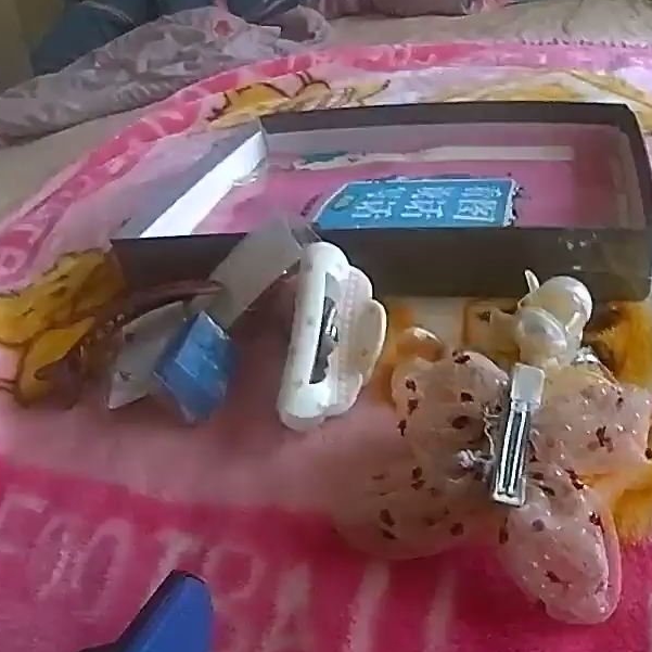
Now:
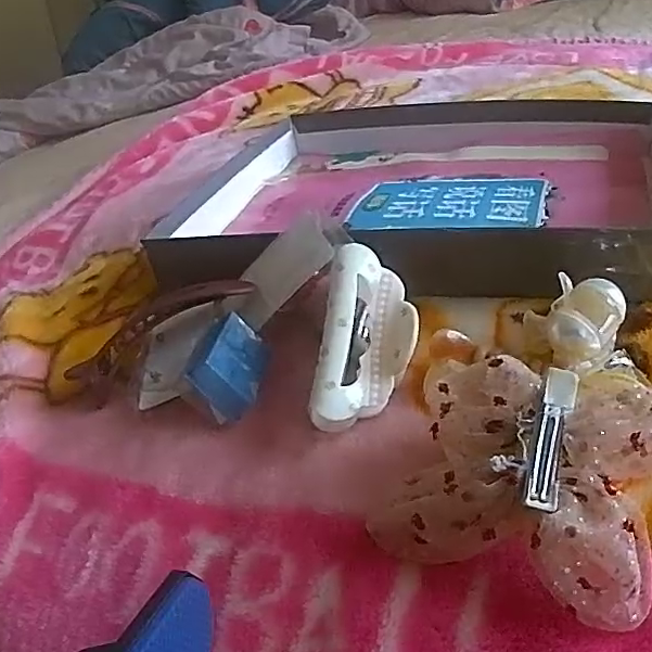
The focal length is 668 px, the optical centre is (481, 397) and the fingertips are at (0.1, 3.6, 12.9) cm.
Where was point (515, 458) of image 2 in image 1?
[482, 453]
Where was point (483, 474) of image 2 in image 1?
[450, 470]
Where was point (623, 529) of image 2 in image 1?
[589, 523]
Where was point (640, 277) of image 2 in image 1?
[606, 275]
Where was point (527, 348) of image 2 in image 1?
[494, 346]
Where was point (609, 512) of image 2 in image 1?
[576, 506]
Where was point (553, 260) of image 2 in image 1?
[520, 259]
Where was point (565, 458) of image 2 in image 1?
[531, 454]
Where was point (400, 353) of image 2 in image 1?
[368, 351]
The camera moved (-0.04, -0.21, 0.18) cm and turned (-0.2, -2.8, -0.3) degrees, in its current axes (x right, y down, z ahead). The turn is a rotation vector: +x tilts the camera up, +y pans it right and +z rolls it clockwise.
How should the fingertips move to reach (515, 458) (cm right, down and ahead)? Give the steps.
In image 1: (482, 453)
Lens distortion: small
Corrected for the turn = (482, 453) rotated by (0.2, 2.8, 0.3) degrees = (514, 451)
Parallax in y = 451 - 458 = -7 px, too small to triangulate
Depth ~ 20.9 cm
Right of the camera = (x - centre x) * depth / focal length = (515 - 481) * 20.9 / 668 = 1.1 cm
Down from the camera = (y - centre y) * depth / focal length = (458 - 397) * 20.9 / 668 = 1.9 cm
Offset = (right, down, depth) - fingertips = (1.1, 1.9, 20.9) - (0.1, 3.6, 12.9) = (1.0, -1.7, 8.0) cm
Between the fingers? no
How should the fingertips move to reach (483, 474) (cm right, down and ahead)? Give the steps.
In image 1: (450, 470)
Lens distortion: small
Corrected for the turn = (450, 470) rotated by (0.2, 2.8, 0.3) degrees = (482, 467)
Parallax in y = 467 - 474 = -7 px, too small to triangulate
Depth ~ 21.1 cm
Right of the camera = (x - centre x) * depth / focal length = (483 - 481) * 21.1 / 668 = 0.1 cm
Down from the camera = (y - centre y) * depth / focal length = (474 - 397) * 21.1 / 668 = 2.4 cm
Offset = (right, down, depth) - fingertips = (0.1, 2.4, 21.1) - (0.1, 3.6, 12.9) = (0.0, -1.2, 8.2) cm
Between the fingers? no
